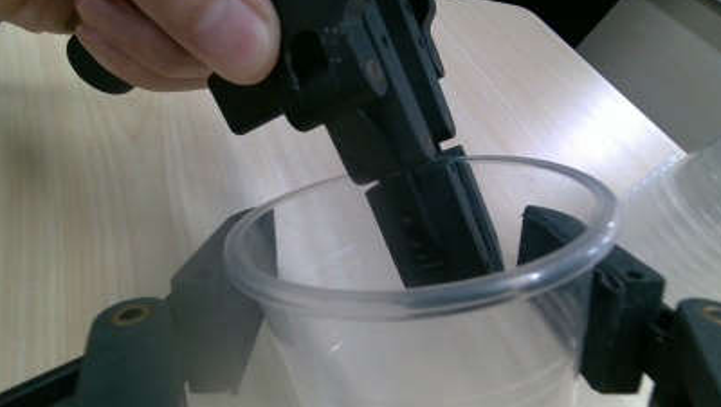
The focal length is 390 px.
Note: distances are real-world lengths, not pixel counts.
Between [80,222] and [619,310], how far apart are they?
19.3 centimetres

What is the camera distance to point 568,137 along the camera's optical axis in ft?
1.186

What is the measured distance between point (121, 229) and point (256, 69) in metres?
0.130

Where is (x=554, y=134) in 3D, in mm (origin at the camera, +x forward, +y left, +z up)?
(357, -178, 64)

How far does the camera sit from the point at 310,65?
0.268ft

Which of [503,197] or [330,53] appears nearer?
[330,53]

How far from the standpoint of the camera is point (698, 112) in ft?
4.342

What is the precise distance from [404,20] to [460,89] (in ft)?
0.847

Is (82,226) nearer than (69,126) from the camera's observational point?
Yes

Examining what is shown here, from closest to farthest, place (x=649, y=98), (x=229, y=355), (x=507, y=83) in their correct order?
(x=229, y=355) → (x=507, y=83) → (x=649, y=98)

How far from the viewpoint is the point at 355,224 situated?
0.466 ft

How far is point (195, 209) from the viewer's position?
7.41 inches

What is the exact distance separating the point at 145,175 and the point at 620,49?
5.915 feet

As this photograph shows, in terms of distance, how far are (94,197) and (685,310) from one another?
0.681 ft

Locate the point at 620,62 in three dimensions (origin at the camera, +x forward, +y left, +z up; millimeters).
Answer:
(1498, -1007, 547)

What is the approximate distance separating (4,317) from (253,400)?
92 mm

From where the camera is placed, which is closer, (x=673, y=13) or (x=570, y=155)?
(x=570, y=155)

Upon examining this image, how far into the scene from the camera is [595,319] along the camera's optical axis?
0.240ft

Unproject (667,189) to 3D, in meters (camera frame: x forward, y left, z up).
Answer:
(0.161, -0.128, 0.006)

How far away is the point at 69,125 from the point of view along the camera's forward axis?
0.196 m

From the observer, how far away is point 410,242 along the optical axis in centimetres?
10.2

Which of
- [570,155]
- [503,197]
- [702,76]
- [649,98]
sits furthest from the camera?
[649,98]

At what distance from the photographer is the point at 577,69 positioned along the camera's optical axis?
1.589 ft
